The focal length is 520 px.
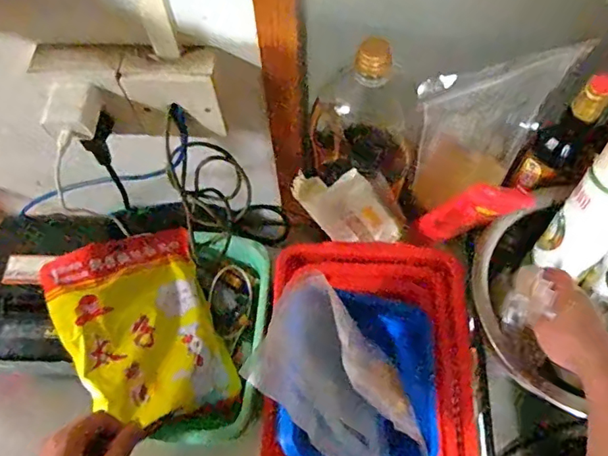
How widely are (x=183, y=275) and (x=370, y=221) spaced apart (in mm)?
246

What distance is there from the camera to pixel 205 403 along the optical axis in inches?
23.24

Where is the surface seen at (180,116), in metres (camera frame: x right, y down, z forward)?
(-0.120, -0.109, 0.503)

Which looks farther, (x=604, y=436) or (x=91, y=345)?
(x=91, y=345)

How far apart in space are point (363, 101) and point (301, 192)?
0.120 m

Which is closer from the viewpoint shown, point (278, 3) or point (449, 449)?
point (278, 3)

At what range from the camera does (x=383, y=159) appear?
0.562 meters

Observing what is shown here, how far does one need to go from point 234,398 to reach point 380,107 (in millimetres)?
372

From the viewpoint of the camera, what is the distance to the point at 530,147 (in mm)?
655

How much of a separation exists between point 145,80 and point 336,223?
271mm

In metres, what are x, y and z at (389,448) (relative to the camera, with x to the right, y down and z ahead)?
(0.090, 0.231, 0.543)

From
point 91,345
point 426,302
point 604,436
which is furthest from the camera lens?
point 426,302

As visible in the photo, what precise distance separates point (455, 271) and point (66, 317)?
458 mm

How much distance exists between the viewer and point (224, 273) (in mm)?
689

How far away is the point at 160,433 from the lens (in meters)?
0.565

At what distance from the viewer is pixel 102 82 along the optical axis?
475mm

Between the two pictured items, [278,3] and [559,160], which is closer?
[278,3]

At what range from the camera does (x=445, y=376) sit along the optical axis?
0.605m

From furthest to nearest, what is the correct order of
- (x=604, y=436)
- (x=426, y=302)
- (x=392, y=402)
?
(x=426, y=302) → (x=392, y=402) → (x=604, y=436)

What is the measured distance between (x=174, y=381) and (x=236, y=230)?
0.225 m

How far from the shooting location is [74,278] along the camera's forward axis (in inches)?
23.48

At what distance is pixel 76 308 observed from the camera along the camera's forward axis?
0.583 meters

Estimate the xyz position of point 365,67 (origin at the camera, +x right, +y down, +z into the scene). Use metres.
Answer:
(0.059, -0.153, 0.492)
